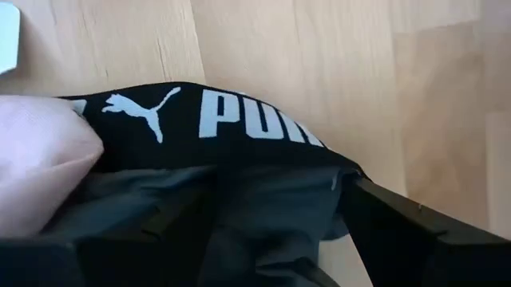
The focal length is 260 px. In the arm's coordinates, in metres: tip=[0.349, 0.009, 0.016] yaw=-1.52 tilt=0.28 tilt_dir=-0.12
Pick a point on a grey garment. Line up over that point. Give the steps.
Grey garment: at (116, 194)
Going straight down, the gripper lands at: (279, 186)
Error right in the image ≈ -0.060 m
Error up in the image ≈ 0.001 m
Image right, in the arm's axes = (cos(yaw), sin(yaw)) = (cos(-1.52), sin(-1.52)) = (0.051, -0.999)
Image up, in the arm's axes = (-sin(yaw), cos(yaw)) = (0.999, 0.051)
Move = error right × image right + error up × image up = -0.060 × (0.051, -0.999) + 0.001 × (0.999, 0.051) = (-0.002, 0.060) m
New position = tip + move = (0.349, 0.009) + (-0.002, 0.060) = (0.347, 0.069) m
Length of the move = √((-0.002)² + 0.060²) = 0.060 m
Lined up before moving (within 0.02 m)? 0.060 ≥ 0.02, so no
